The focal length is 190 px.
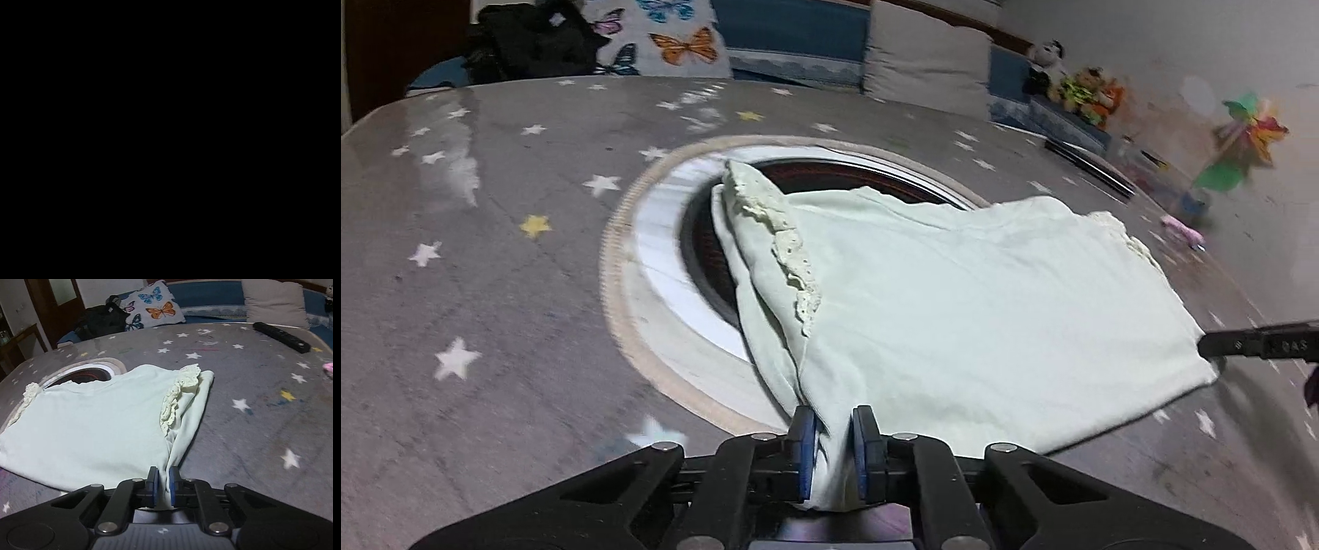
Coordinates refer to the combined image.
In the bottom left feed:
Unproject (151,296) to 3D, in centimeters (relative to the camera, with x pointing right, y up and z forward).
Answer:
(-12.1, 104.9, 144.4)

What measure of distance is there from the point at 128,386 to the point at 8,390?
0.569 m

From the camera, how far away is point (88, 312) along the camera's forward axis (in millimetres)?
1521

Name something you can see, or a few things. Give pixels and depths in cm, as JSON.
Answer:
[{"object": "blue sofa", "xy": [214, 298], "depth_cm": 150.5}, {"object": "black remote", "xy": [281, 337], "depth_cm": 34.6}]

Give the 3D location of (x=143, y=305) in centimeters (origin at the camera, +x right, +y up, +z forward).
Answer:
(-19.5, 95.2, 145.5)

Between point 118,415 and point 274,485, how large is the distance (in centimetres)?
18.2

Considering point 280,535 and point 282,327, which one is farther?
point 282,327

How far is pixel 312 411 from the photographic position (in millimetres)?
198

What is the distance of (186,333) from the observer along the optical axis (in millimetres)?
450

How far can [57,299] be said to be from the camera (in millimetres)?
2106

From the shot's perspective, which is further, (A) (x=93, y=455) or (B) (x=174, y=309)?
(B) (x=174, y=309)

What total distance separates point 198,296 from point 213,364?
1.614 meters

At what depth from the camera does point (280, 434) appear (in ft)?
0.607

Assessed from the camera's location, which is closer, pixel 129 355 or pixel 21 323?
pixel 129 355

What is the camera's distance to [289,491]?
13.8 centimetres

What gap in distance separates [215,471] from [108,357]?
0.371 metres

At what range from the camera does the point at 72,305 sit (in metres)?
2.073

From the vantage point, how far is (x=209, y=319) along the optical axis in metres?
1.545
